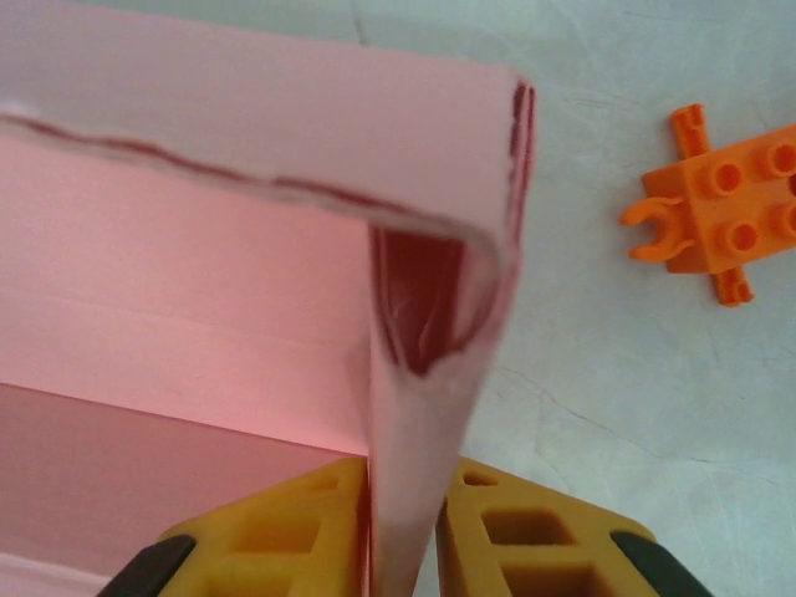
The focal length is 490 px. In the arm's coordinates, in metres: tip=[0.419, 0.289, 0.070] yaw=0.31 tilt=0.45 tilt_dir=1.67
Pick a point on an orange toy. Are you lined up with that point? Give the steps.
Orange toy: at (719, 205)
Going straight down, the gripper lands at: (381, 415)
Gap right in the picture ≈ 0.089 m
Gap up in the picture ≈ 0.059 m
Picture right, in the arm's axes = (cos(yaw), sin(yaw)) = (cos(0.31), sin(0.31)) = (0.952, 0.305)
Picture up, in the arm's axes = (-sin(yaw), cos(yaw)) = (-0.305, 0.952)
Move = gap right * picture right + gap up * picture up = 0.089 * (0.952, 0.305) + 0.059 * (-0.305, 0.952) = (0.067, 0.083) m
New position = tip + move = (0.419, 0.289) + (0.067, 0.083) = (0.486, 0.372) m
Length of the move = sqrt(0.067^2 + 0.083^2) = 0.107 m
Lined up (within 0.02 m)? 0.107 >= 0.02, so no
